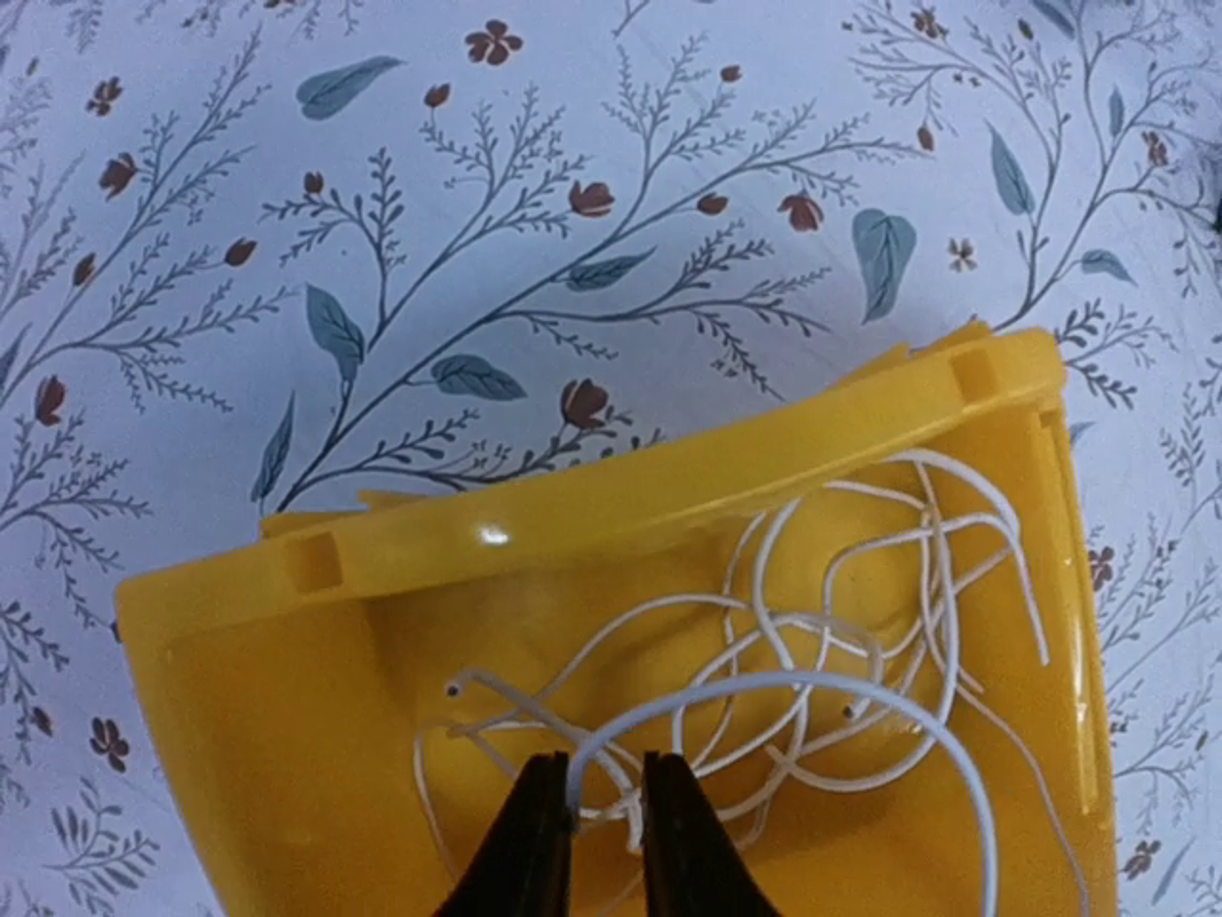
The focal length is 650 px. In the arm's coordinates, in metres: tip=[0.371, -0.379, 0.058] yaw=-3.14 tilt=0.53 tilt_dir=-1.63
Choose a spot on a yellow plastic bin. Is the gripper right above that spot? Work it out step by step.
Yellow plastic bin: at (294, 658)
Where the gripper would land: (599, 690)
Offset right in the picture ≈ -0.054 m
Offset up in the picture ≈ 0.016 m
Picture right, in the arm's axes = (cos(yaw), sin(yaw)) = (cos(-3.14), sin(-3.14)) = (-1.000, -0.002)
Picture up, in the arm's axes = (-sin(yaw), cos(yaw)) = (0.002, -1.000)
Move = offset right × picture right + offset up × picture up = -0.054 × (-1.000, -0.002) + 0.016 × (0.002, -1.000) = (0.054, -0.016) m
Goal = tip + move = (0.371, -0.379) + (0.054, -0.016) = (0.425, -0.395) m
Distance to move = √(0.054² + (-0.016)²) = 0.056 m
Lined up (within 0.02 m)? 0.056 ≥ 0.02, so no
